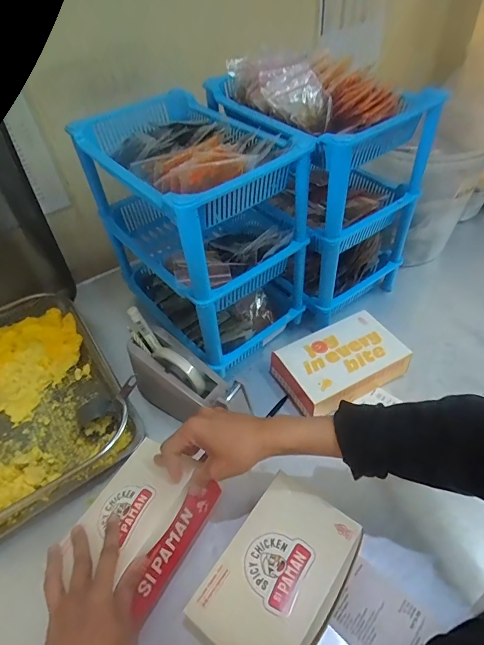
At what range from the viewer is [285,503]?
46.7 cm

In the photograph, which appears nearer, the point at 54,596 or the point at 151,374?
the point at 54,596

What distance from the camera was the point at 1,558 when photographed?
50.1cm

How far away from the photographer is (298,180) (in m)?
0.505

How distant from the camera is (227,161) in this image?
420mm

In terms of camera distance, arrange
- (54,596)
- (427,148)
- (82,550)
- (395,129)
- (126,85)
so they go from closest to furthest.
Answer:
(54,596)
(82,550)
(395,129)
(427,148)
(126,85)

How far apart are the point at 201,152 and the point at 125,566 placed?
0.419 meters

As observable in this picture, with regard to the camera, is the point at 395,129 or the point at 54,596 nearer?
the point at 54,596

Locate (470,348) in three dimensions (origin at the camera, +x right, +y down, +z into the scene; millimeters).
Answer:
(374, 42, 665)

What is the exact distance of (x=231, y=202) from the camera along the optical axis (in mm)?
460

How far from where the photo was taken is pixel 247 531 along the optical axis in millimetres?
452

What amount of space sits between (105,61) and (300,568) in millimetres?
797

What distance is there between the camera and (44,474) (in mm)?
555

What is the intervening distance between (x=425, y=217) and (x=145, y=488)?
1.998 ft

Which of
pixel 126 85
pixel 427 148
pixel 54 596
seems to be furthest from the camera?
pixel 126 85

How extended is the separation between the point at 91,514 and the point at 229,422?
20.2cm

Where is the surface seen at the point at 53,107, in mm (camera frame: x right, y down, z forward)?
(-307, -351, 662)

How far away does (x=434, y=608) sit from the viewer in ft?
1.423

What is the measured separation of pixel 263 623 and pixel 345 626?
0.338 feet

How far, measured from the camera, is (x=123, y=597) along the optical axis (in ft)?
1.252

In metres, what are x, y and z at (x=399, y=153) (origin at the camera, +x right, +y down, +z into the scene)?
(0.237, -0.255, 0.614)

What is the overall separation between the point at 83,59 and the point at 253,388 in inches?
23.68
